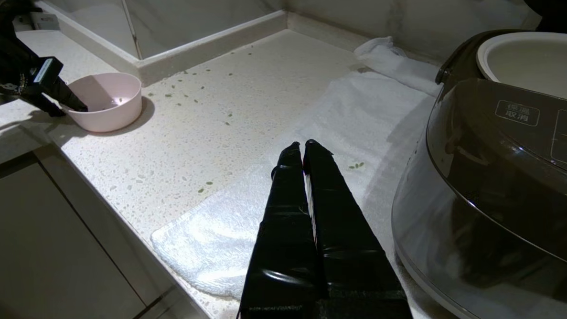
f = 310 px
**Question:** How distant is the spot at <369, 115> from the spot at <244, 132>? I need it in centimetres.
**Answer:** 21.1 centimetres.

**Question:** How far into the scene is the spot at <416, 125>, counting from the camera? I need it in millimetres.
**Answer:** 500 millimetres.

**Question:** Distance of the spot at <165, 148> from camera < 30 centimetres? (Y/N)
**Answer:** N.

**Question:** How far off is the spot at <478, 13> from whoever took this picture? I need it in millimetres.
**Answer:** 541 millimetres.

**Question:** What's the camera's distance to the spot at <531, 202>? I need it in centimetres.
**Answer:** 16.9 centimetres.

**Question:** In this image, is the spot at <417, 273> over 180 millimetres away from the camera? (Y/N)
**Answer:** Y.

